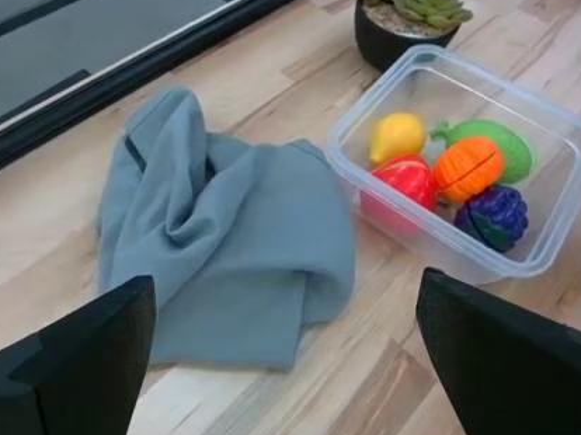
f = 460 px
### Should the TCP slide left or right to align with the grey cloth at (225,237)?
Left

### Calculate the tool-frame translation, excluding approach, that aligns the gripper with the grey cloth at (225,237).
Left by 2.2 cm / down by 6.4 cm

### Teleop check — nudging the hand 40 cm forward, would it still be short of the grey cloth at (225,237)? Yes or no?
No

